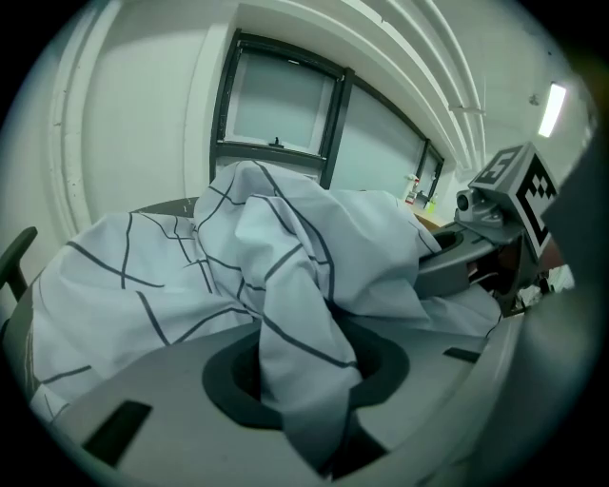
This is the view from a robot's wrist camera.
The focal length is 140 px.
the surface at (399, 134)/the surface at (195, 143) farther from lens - the surface at (399, 134)
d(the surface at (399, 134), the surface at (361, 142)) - 681mm
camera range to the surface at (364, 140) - 1167mm
